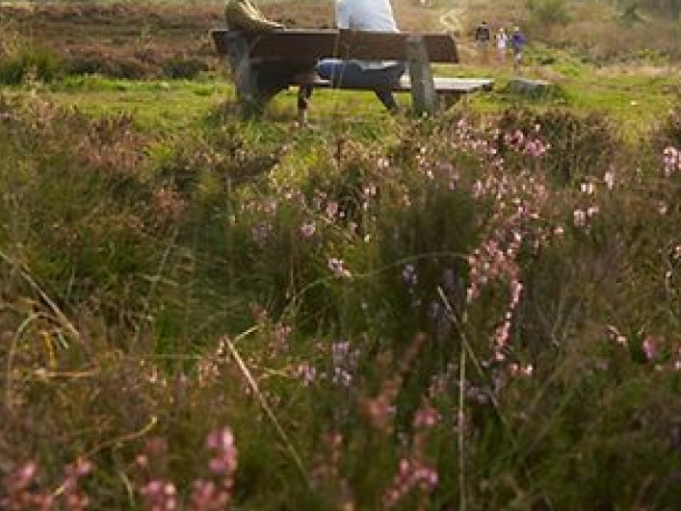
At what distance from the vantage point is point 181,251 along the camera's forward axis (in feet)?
11.1

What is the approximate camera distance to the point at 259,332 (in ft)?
8.77

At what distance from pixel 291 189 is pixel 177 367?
1.92 metres

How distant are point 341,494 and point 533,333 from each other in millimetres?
1174

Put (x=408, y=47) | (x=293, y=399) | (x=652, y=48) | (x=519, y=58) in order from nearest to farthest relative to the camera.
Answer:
(x=293, y=399), (x=408, y=47), (x=519, y=58), (x=652, y=48)

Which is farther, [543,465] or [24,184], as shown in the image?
[24,184]

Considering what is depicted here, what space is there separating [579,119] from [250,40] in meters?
3.18

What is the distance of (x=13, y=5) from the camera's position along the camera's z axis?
26.9m

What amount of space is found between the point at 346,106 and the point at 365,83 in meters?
1.94

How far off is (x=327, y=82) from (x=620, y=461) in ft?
18.9

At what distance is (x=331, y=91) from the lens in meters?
11.1

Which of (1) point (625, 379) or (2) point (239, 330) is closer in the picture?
(1) point (625, 379)

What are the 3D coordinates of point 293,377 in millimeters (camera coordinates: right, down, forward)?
(-144, 376, 2430)

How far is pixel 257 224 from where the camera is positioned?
11.8 ft

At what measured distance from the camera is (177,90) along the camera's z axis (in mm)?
10301

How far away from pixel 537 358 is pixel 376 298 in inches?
25.6

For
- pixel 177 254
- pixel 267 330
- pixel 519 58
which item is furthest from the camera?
pixel 519 58

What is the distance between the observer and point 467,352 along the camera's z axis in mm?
2293

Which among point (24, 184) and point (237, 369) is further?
point (24, 184)

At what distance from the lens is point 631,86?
13.1 meters

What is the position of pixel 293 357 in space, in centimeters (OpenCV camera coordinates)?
(-16, 34, 262)

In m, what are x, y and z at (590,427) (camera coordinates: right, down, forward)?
(0.67, 0.45, 2.05)

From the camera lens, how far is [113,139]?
16.0ft
